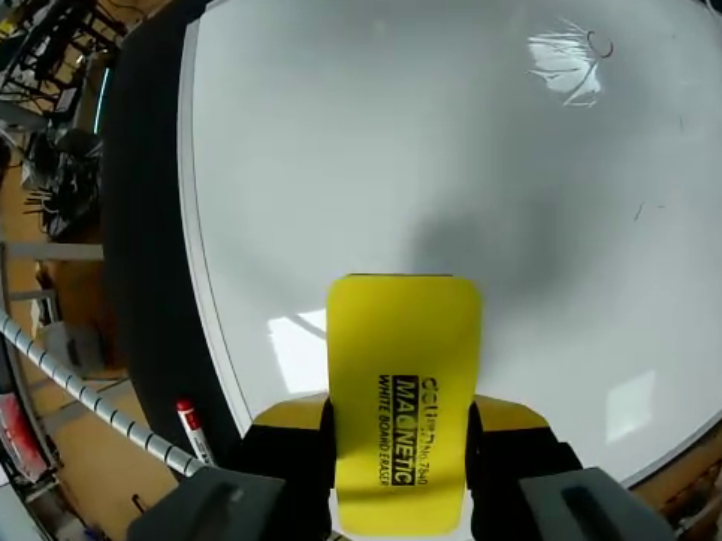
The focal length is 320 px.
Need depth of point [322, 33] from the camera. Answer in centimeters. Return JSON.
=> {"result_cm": 19.9}
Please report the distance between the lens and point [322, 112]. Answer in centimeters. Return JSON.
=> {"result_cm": 20.1}
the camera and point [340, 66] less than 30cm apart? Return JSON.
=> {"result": true}
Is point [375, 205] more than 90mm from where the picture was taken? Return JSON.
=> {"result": true}
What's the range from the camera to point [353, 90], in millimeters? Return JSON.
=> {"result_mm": 197}
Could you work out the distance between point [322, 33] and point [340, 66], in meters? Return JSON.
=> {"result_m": 0.042}
